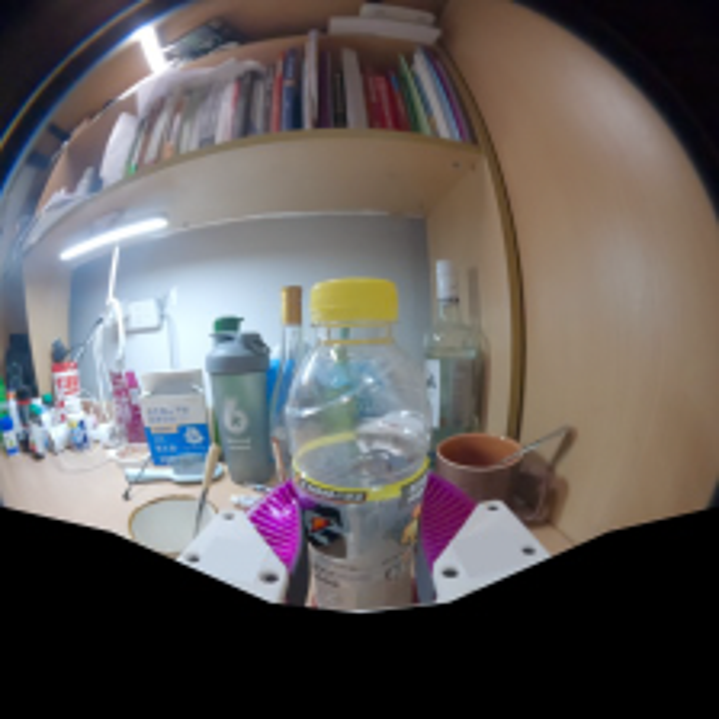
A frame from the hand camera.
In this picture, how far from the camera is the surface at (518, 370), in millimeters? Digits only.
308
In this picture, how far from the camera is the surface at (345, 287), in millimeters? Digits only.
93
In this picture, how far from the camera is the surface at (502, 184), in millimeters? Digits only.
288
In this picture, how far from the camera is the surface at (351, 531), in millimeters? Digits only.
89
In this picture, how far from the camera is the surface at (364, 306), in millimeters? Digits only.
94
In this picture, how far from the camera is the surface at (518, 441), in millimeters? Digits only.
316
